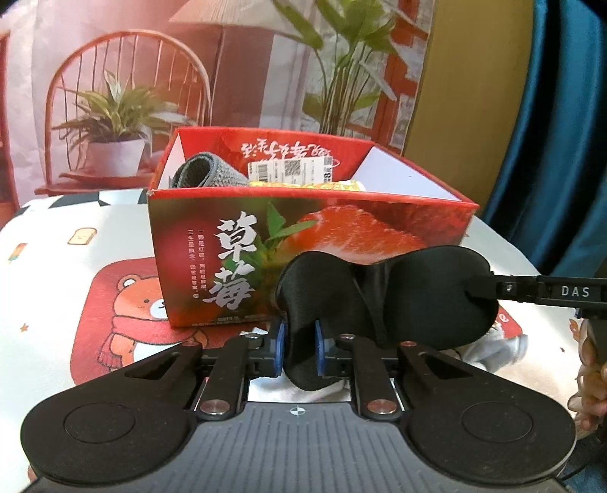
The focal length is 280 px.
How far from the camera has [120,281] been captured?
0.266 metres

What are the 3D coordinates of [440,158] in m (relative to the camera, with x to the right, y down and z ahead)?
(0.400, -0.270, 0.697)

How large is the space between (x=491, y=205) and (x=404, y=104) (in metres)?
0.372

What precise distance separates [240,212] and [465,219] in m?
0.230

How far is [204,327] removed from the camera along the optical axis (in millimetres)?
242

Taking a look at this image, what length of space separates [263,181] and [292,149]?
2.53 inches

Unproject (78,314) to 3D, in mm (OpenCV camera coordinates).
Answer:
(-217, 60, 215)

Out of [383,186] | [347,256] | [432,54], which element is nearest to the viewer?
[347,256]

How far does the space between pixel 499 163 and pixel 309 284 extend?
2.549 feet

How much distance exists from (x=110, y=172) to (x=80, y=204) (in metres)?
0.189

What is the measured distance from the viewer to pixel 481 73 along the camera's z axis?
0.523 metres

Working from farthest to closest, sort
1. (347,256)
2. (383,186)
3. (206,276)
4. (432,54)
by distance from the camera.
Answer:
(432,54), (383,186), (347,256), (206,276)

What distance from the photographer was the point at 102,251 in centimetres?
29.9

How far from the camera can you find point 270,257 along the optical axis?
0.709ft

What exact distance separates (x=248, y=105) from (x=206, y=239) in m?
0.490

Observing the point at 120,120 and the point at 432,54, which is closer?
the point at 120,120

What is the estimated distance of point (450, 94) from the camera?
23.39 inches

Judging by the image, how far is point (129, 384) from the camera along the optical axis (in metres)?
0.061

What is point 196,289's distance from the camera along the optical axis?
213mm

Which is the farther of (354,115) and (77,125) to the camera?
(354,115)

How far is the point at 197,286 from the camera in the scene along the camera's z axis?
0.696 feet

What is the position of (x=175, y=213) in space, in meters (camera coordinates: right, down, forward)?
(-0.080, -0.027, 0.173)

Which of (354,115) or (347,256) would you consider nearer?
(347,256)
